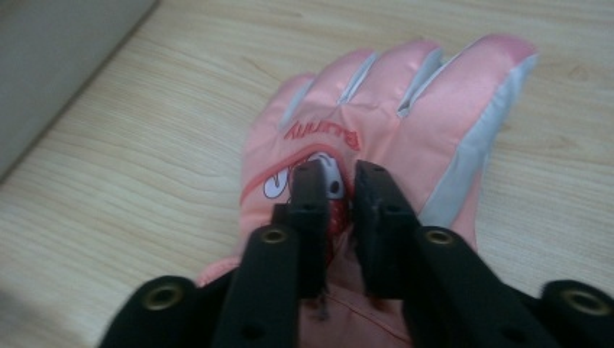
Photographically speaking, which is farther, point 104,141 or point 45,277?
point 104,141

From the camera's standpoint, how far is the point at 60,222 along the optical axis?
0.19 meters

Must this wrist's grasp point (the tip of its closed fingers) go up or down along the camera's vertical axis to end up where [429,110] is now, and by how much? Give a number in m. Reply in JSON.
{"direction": "up", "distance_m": 0.030}

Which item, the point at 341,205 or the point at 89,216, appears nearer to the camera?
the point at 341,205

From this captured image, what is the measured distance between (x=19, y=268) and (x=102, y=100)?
12.2 centimetres

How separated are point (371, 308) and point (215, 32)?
9.64 inches

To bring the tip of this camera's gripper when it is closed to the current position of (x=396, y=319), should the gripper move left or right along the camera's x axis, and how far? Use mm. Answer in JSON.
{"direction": "right", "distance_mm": 17}

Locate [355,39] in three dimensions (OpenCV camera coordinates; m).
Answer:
(0.038, -0.103, 0.241)

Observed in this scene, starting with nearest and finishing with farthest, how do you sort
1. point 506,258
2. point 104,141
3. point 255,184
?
point 255,184 < point 506,258 < point 104,141

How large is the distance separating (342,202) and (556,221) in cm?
13.7

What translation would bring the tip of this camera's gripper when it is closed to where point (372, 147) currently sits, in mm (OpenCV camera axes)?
(18, -17, 14)

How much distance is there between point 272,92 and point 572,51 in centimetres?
21.2

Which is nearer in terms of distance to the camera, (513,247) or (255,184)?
(255,184)

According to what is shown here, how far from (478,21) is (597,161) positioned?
13.0 centimetres

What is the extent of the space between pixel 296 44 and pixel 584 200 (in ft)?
0.69

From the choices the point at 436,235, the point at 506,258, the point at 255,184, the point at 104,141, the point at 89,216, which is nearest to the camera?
the point at 436,235

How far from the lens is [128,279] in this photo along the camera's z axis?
172 mm

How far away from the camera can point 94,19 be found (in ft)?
0.74

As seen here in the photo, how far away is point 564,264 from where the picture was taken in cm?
15.9

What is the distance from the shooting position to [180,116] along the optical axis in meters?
0.22

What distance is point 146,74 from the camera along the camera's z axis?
0.24 metres

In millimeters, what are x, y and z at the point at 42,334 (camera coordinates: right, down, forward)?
(-137, 84, 163)

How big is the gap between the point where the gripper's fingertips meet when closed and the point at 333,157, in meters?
0.01

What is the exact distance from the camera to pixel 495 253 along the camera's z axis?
0.16m

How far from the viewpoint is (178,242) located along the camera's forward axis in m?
0.18

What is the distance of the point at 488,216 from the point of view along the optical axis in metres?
0.17

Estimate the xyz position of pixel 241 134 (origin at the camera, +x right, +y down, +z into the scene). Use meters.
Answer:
(-0.043, -0.026, 0.210)
